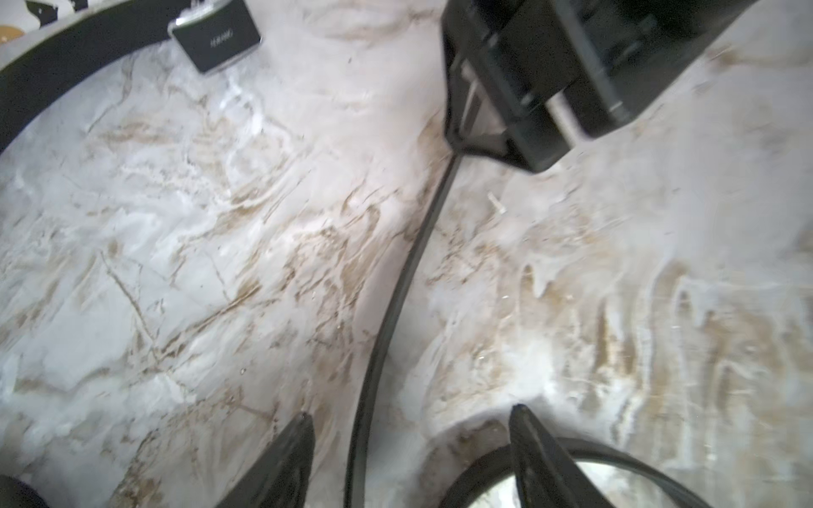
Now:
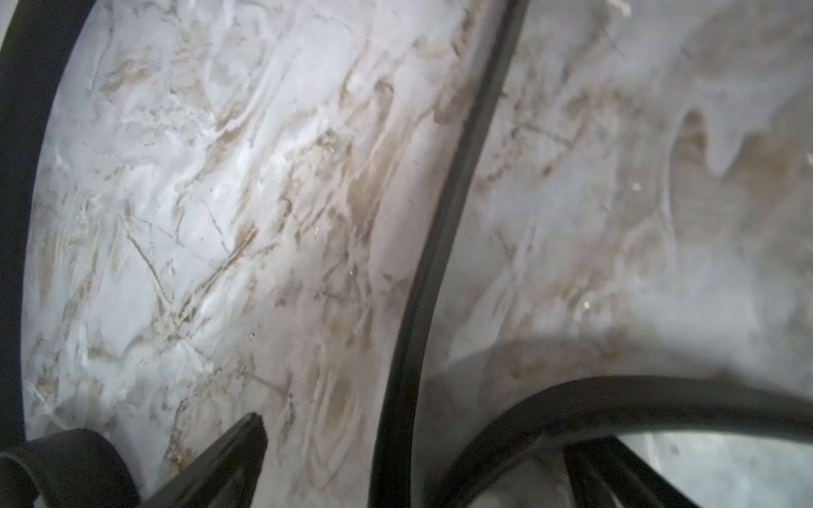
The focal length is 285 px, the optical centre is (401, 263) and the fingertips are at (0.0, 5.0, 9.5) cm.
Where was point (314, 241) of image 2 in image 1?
[311, 301]
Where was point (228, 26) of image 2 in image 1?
[254, 133]
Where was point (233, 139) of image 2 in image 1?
[247, 214]
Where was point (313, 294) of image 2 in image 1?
[305, 340]
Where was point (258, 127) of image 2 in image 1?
[272, 211]
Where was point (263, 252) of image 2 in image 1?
[264, 304]
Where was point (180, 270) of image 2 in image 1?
[171, 310]
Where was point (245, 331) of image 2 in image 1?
[237, 367]
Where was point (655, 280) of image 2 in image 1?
[513, 346]
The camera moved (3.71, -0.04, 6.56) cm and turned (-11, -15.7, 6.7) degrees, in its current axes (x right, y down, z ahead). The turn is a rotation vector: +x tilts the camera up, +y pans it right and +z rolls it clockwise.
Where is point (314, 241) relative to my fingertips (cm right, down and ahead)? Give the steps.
In image 1: (311, 301)
Lens distortion: small
Corrected for the turn = (311, 301) rotated by (11, 15.7, -6.7) degrees = (394, 251)
Disparity in x = 394 - 314 = 80 px
Pixels from centre = 394 - 401 = -7 px
Depth = (focal length * move right - pixels from centre * move ahead) / disparity = (285 * 3.71 - (-7) * 6.56) / 80 = (1057.35 - (-45.92)) / 80 = 1103.27 / 80 = 13.8 cm
Right of the camera = (x - centre x) * depth / focal length = (314 - 401) * 13.8 / 285 = -4.2 cm
Down from the camera = (y - centre y) * depth / focal length = (241 - 263) * 13.8 / 285 = -1.1 cm
From the fingertips = (right, down, depth) - fingertips = (-4.2, -1.1, 13.8) - (0.0, 5.0, 9.5) = (-4.2, -6.1, 4.3) cm
Would the fingertips close on that exact spot? no
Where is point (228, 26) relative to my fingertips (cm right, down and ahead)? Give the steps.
In image 1: (254, 133)
Lens distortion: small
Corrected for the turn = (254, 133) rotated by (11, 15.7, -6.7) degrees = (316, 93)
Disparity in x = 316 - 228 = 88 px
Pixels from centre = 316 - 401 = -85 px
Depth = (focal length * move right - pixels from centre * move ahead) / disparity = (285 * 3.71 - (-85) * 6.56) / 88 = (1057.35 - (-557.6)) / 88 = 1614.95 / 88 = 18.4 cm
Right of the camera ≈ -11.2 cm
Down from the camera ≈ -14.4 cm
From the fingertips = (right, down, depth) - fingertips = (-11.2, -14.4, 18.4) - (0.0, 5.0, 9.5) = (-11.2, -19.4, 8.9) cm
Would the fingertips close on that exact spot? no
